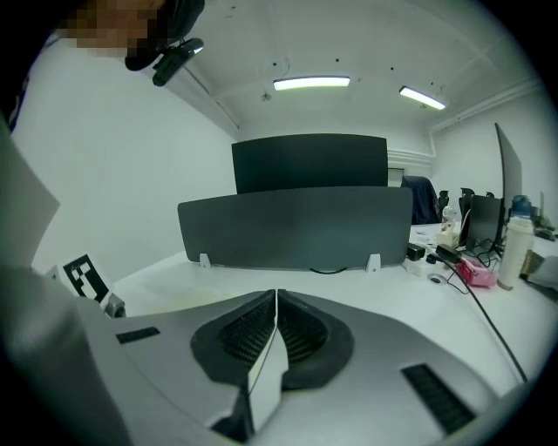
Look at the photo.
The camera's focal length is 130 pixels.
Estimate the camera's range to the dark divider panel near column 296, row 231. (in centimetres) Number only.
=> 37.2
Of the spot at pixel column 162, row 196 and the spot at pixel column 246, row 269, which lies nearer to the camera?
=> spot at pixel column 246, row 269
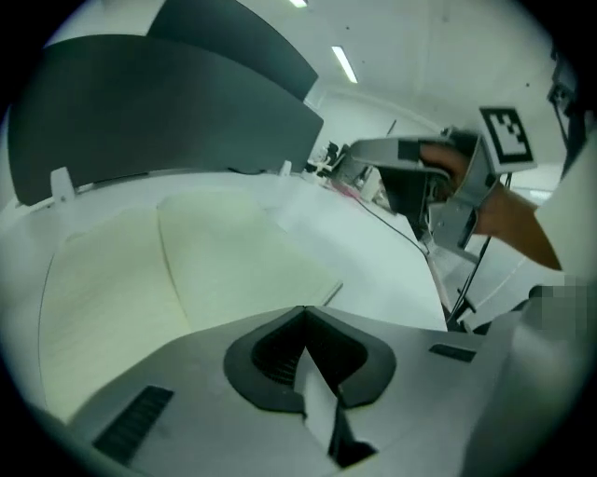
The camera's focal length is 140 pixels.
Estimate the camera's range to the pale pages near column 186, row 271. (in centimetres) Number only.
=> 10.3
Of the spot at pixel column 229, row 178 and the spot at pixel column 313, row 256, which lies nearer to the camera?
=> spot at pixel column 313, row 256
